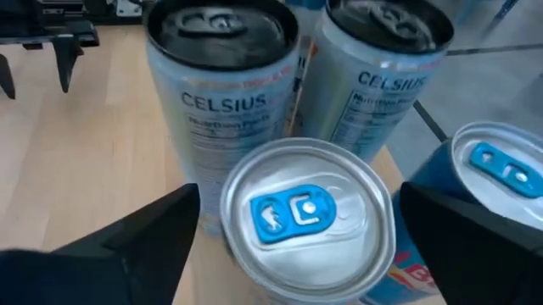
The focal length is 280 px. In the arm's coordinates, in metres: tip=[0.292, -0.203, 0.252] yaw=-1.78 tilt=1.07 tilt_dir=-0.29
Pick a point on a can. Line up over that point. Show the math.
Can: at (307, 215)
Spot straight below the gripper: (297, 198)
Error right in the picture ≈ -0.003 m
Error up in the picture ≈ -0.018 m
Picture right, in the arm's axes = (cos(yaw), sin(yaw)) = (cos(-1.78), sin(-1.78)) = (-0.208, -0.978)
Picture up, in the arm's axes = (-sin(yaw), cos(yaw)) = (0.978, -0.208)
Move = error right × picture right + error up × picture up = -0.003 × (-0.208, -0.978) + (-0.018) × (0.978, -0.208) = (-0.017, 0.007) m
Goal = tip + move = (0.292, -0.203) + (-0.017, 0.007) = (0.275, -0.196) m
Distance to move = √((-0.017)² + 0.007²) = 0.018 m
Lined up already (within 0.02 m)? 0.018 < 0.02, so yes
